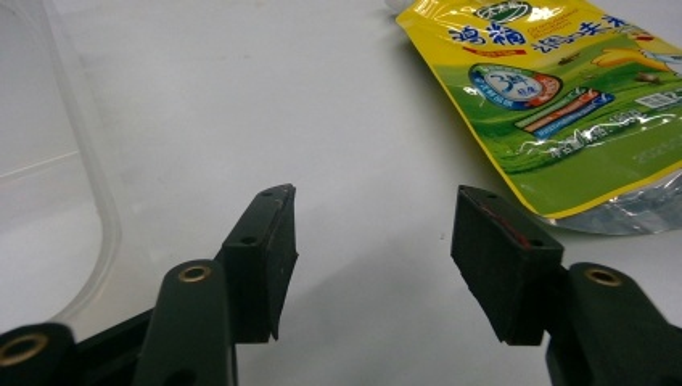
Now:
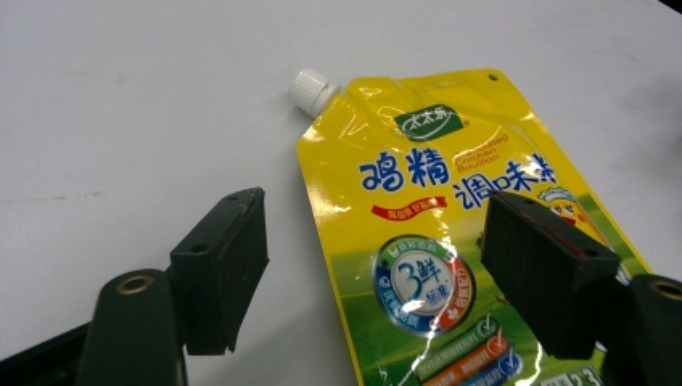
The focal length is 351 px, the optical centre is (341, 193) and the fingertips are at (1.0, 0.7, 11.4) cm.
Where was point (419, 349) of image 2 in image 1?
[516, 116]
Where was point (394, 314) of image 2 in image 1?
[491, 97]
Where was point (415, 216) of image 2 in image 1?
[499, 57]
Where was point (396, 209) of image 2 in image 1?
[482, 51]
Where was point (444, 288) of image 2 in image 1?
[533, 88]
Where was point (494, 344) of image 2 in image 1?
[586, 96]
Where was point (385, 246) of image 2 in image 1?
[476, 65]
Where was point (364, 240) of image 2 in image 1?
[459, 60]
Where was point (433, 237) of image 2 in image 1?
[517, 66]
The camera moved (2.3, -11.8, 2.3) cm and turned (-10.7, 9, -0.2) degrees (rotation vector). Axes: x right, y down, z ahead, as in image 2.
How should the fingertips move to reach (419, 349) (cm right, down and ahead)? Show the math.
In image 1: (516, 116)
Lens distortion: small
Without the rotation = (516, 116) rotated by (10.7, -9, 0.2) degrees = (460, 51)
Shift in y = 51 - 349 = -298 px
Pixels from centre = 51 - 193 = -142 px
Depth = (focal length * move down - pixels from centre * move ahead) / shift = (351 * (-11.8) - (-142) * 2.3) / (-298) = (-4141.8 - (-326.6)) / (-298) = -3815.2 / (-298) = 12.8 cm
Right of the camera = (x - centre x) * depth / focal length = (419 - 341) * 12.8 / 351 = 2.8 cm
Down from the camera = (y - centre y) * depth / focal length = (349 - 193) * 12.8 / 351 = 5.7 cm
From the fingertips = (right, down, depth) - fingertips = (2.8, 5.7, 12.8) - (1.0, 0.7, 11.4) = (1.8, 5.0, 1.4) cm
Would closing now pinch that exact spot? no
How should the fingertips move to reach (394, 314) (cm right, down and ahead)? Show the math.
In image 1: (491, 97)
Lens distortion: small
Without the rotation = (491, 97) rotated by (10.7, -9, 0.2) degrees = (438, 30)
Shift in y = 30 - 314 = -284 px
Pixels from centre = 30 - 193 = -163 px
Depth = (focal length * move down - pixels from centre * move ahead) / shift = (351 * (-11.8) - (-163) * 2.3) / (-284) = (-4141.8 - (-374.9)) / (-284) = -3766.9 / (-284) = 13.3 cm
Right of the camera = (x - centre x) * depth / focal length = (394 - 341) * 13.3 / 351 = 2.0 cm
Down from the camera = (y - centre y) * depth / focal length = (314 - 193) * 13.3 / 351 = 4.6 cm
From the fingertips = (right, down, depth) - fingertips = (2.0, 4.6, 13.3) - (1.0, 0.7, 11.4) = (1.0, 3.9, 1.9) cm
Would closing now pinch that exact spot? no
